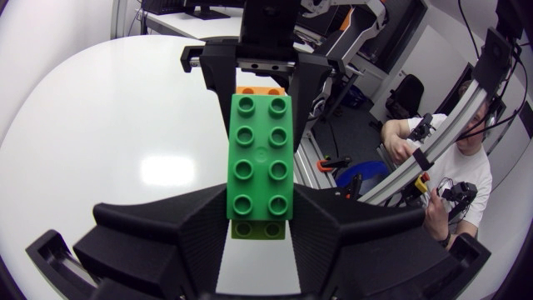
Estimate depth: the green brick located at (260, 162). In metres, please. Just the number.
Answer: 0.092
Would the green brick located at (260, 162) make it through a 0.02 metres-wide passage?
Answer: no
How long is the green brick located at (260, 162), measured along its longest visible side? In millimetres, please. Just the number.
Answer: 64
